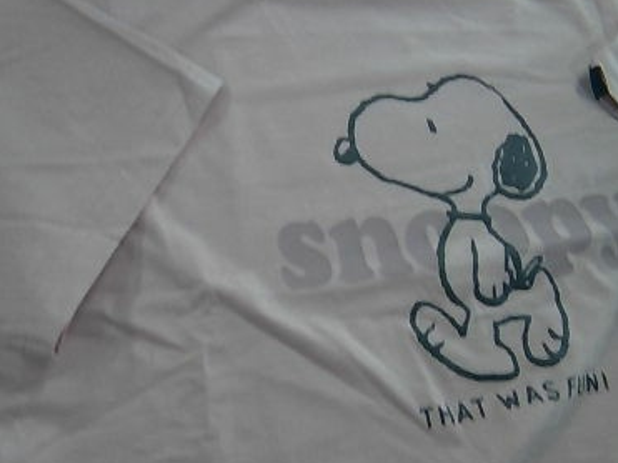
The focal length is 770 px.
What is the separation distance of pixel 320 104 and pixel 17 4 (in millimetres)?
157

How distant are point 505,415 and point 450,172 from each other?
0.424 ft

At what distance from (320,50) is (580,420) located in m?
0.232

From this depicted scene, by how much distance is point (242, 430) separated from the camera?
0.334 metres

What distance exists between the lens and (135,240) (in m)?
0.350

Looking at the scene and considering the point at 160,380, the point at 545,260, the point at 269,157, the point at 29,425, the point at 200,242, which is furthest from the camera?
the point at 545,260

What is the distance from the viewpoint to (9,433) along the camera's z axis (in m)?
0.304

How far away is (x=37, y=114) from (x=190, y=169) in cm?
7.5

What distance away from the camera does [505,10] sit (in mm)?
475

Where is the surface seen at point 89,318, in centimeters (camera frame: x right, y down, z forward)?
(-9.6, 3.8, 33.1)

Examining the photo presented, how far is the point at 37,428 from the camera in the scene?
308 millimetres

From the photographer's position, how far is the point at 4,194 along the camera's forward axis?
1.109 ft

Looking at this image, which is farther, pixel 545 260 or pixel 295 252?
pixel 545 260

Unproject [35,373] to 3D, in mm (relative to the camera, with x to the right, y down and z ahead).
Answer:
(-114, 59, 316)

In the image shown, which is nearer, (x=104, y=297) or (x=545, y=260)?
(x=104, y=297)

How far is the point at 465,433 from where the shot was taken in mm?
367

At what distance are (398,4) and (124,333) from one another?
0.248 meters

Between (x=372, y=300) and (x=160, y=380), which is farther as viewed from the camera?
(x=372, y=300)

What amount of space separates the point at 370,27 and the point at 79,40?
0.521 ft

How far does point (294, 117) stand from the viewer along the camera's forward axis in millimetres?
401

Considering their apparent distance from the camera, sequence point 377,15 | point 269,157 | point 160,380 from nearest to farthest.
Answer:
point 160,380
point 269,157
point 377,15

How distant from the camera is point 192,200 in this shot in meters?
0.367

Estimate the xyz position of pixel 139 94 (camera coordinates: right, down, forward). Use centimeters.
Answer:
(-8.3, -6.7, 37.8)
